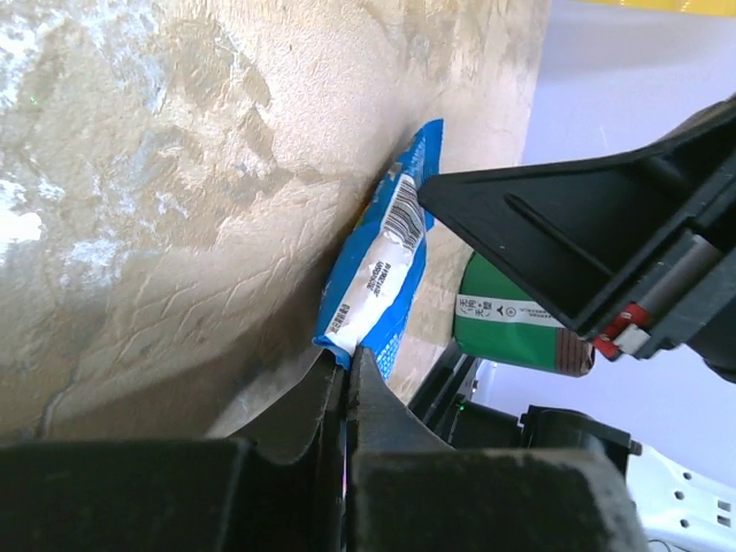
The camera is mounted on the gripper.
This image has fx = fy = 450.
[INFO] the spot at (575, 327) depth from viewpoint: 0.157 m
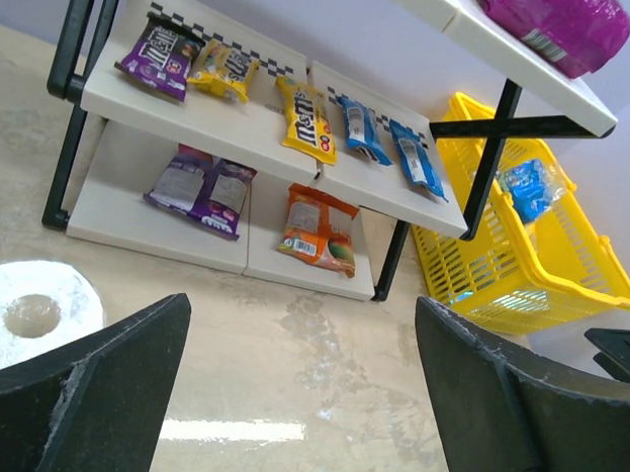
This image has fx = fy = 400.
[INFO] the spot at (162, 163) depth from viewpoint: 0.586 m
